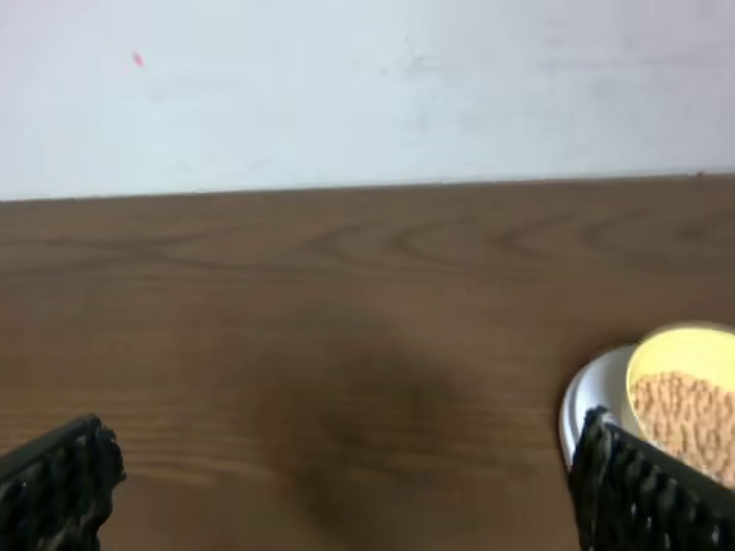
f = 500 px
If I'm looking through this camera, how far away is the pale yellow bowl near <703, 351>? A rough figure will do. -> ~338 mm
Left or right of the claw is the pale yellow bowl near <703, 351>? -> right
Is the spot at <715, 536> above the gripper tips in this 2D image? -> no
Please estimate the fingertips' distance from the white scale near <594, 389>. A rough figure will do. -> ~323 mm
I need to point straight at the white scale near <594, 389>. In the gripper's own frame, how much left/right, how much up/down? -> 179 mm to the right and 160 mm down
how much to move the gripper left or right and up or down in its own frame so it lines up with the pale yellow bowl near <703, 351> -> 244 mm to the right and 123 mm down
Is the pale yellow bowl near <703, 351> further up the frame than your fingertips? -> yes
